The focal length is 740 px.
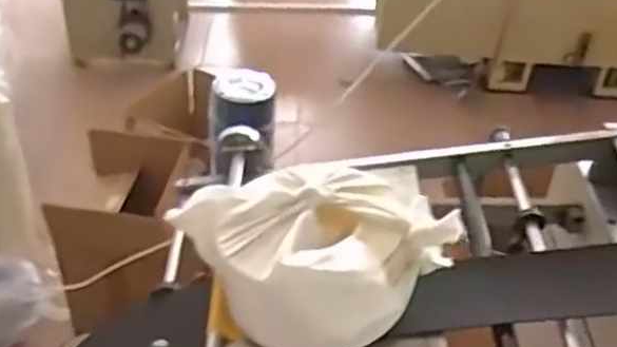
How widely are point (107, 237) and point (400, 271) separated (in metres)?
1.11

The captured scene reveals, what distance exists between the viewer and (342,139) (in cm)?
268.3

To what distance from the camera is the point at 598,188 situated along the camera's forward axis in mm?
818

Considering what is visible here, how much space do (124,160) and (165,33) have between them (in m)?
1.06

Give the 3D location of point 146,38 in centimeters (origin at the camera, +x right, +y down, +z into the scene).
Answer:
(-54.5, -44.6, 257.1)

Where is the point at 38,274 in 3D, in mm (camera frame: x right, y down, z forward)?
(-615, 235, 1688)

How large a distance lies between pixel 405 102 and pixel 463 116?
0.23 metres

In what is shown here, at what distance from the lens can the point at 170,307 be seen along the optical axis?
0.68m

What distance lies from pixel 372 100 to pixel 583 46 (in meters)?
0.77

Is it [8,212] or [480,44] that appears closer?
[8,212]

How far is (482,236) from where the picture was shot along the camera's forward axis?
27.56 inches

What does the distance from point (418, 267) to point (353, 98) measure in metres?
2.12

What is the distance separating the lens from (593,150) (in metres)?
0.78

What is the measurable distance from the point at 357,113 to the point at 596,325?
1963mm

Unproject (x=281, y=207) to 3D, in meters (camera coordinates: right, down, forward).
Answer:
(-0.021, 0.028, 0.589)

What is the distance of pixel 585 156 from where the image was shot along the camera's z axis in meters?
0.78

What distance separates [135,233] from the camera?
1.57m

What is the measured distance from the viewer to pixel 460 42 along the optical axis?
2716 millimetres

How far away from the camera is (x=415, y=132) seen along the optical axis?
2.68 m
